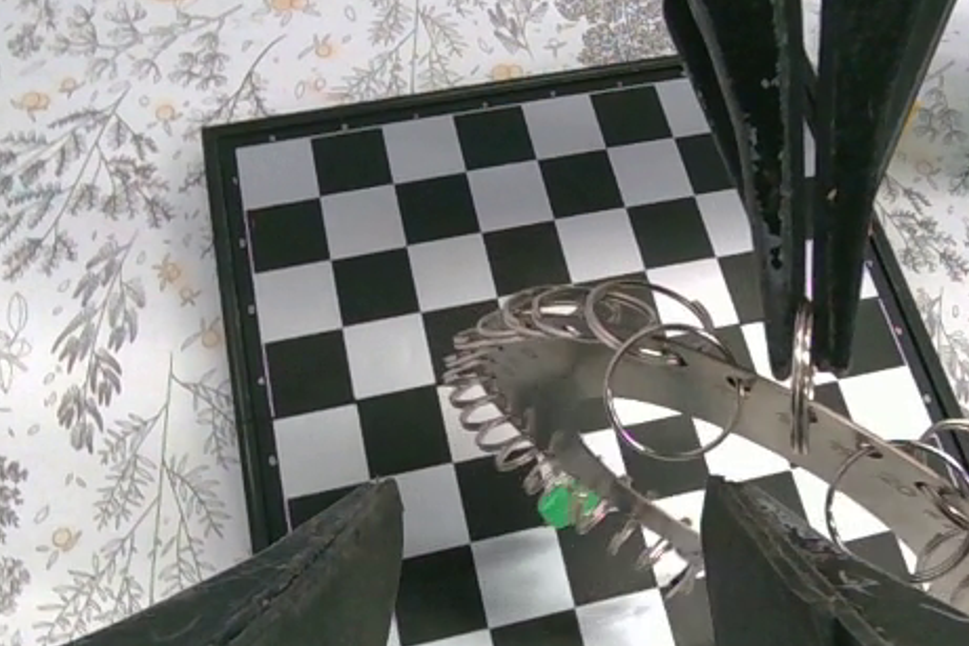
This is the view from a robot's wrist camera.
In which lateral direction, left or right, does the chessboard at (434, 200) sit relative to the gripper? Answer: Left!
